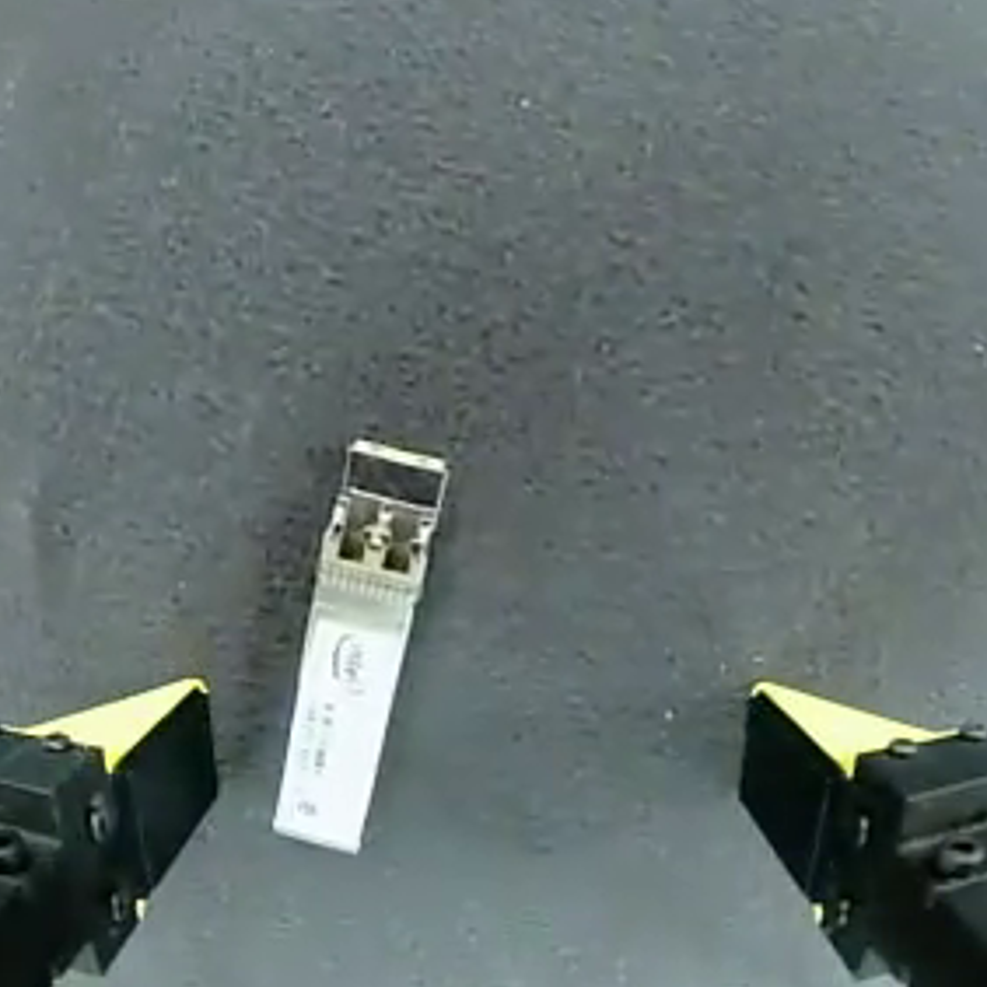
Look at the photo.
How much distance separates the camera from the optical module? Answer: About 9.6 centimetres
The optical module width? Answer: About 1.4 centimetres
